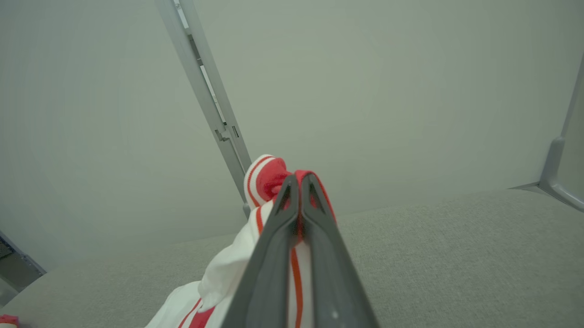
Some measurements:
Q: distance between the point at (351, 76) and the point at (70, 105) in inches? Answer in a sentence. The distance separating the point at (351, 76) and the point at (70, 105) is roughly 30.4 in.
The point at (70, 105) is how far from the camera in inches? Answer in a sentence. The point at (70, 105) appears at a camera distance of 23.7 in.
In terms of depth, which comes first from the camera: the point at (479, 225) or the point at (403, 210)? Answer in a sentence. Of the point at (479, 225) and the point at (403, 210), the shallower in depth is the point at (479, 225).
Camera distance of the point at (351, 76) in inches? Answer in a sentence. The camera is separated from the point at (351, 76) by 22.6 in.
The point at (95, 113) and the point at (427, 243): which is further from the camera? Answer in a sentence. From the camera's viewpoint, the farther of the point at (95, 113) and the point at (427, 243) is the point at (95, 113).
